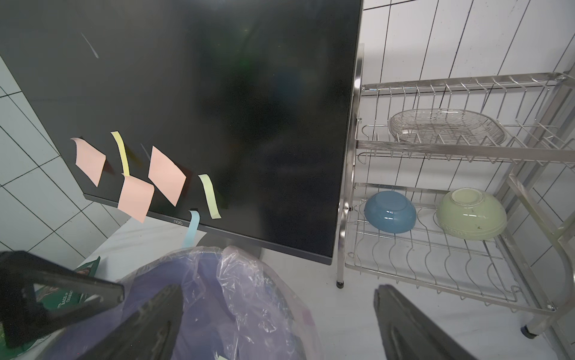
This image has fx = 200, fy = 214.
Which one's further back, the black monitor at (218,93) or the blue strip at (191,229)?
The blue strip.
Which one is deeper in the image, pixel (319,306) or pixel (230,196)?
Pixel (319,306).
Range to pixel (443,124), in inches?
13.9 inches.
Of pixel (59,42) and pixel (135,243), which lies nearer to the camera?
Pixel (59,42).
